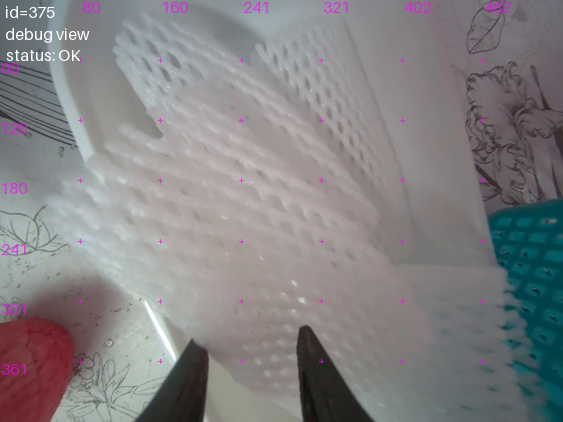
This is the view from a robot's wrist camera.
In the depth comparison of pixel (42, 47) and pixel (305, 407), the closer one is pixel (305, 407).
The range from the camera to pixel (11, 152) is 5.0 inches.
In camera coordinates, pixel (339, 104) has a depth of 5.3 inches.
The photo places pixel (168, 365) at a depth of 6.4 inches.
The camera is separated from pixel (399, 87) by 5.4 inches.
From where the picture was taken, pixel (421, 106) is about 5.3 inches away.
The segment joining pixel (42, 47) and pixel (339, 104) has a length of 7.2 inches.
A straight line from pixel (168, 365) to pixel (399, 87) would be 8.7 inches long.
